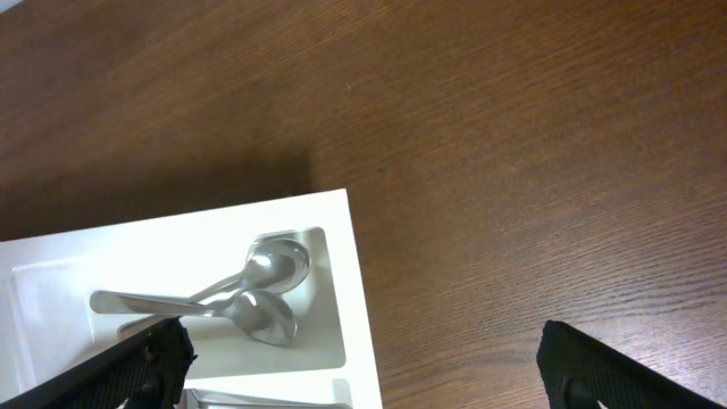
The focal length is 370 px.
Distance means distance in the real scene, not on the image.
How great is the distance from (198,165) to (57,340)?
0.18m

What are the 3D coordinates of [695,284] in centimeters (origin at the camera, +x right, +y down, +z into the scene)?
(23.1, 5.6, 25.2)

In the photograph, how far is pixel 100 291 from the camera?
1.017 ft

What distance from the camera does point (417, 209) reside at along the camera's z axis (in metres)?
0.28

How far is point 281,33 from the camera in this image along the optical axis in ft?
0.93

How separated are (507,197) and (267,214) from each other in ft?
0.55

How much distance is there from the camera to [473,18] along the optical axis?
0.865 feet

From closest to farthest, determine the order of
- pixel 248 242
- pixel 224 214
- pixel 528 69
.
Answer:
pixel 224 214 < pixel 528 69 < pixel 248 242

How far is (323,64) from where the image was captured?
0.28 metres

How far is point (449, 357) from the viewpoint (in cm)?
27.7

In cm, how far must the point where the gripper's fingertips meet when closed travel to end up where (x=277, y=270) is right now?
18.7

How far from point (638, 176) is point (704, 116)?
56 millimetres

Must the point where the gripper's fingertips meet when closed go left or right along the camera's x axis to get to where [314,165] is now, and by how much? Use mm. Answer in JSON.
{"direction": "left", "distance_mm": 35}

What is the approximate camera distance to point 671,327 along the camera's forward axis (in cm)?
25.5

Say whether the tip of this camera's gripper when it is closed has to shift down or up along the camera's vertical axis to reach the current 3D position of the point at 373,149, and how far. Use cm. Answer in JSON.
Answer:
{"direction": "up", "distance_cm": 7.5}

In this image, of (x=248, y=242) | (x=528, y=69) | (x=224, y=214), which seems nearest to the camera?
(x=224, y=214)

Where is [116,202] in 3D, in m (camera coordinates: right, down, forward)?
(-0.206, 0.000, 0.309)

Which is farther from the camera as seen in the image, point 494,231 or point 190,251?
point 190,251

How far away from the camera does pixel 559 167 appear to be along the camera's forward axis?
26.0 cm

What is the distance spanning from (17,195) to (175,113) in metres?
0.17

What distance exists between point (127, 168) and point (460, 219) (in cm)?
27.4

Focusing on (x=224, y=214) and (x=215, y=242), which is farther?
(x=215, y=242)

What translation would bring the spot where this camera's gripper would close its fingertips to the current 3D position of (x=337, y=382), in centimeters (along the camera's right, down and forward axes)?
(-1.7, 10.5, 19.1)

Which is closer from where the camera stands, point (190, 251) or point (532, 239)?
point (532, 239)

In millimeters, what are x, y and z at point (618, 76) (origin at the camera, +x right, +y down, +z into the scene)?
(179, -87, 252)

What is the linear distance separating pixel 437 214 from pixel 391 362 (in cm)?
12.0

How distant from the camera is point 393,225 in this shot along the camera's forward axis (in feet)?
0.91
